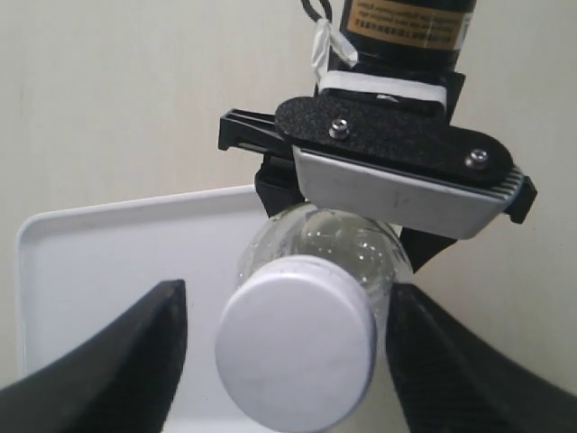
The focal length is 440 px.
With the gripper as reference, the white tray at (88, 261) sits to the left.
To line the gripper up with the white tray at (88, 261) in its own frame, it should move 6.9 inches left and 4.6 inches down.
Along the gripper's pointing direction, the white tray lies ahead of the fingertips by 9.6 inches.
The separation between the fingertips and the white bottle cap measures 0.4 inches.
